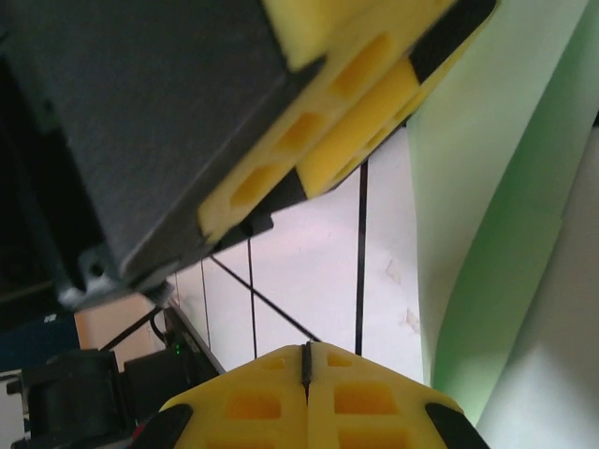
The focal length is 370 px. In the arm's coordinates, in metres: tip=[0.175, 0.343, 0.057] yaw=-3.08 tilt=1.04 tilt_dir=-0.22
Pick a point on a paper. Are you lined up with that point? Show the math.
Paper: at (497, 186)
Spot straight below the gripper: (429, 319)
Offset right in the image: about 0.018 m
Offset up in the image: about 0.043 m
Image right, in the arm's axes = (cos(yaw), sin(yaw)) = (cos(-3.08), sin(-3.08)) = (-0.998, -0.062)
Image up, in the arm's axes = (-sin(yaw), cos(yaw)) = (0.062, -0.998)
Move = offset right * image right + offset up * image up = 0.018 * (-0.998, -0.062) + 0.043 * (0.062, -0.998) = (-0.015, -0.044) m
Goal = tip + move = (0.175, 0.343) + (-0.015, -0.044) = (0.160, 0.299) m
Length of the move = sqrt((-0.015)^2 + (-0.044)^2) = 0.046 m
Lined up (within 0.02 m)? 0.046 >= 0.02, so no
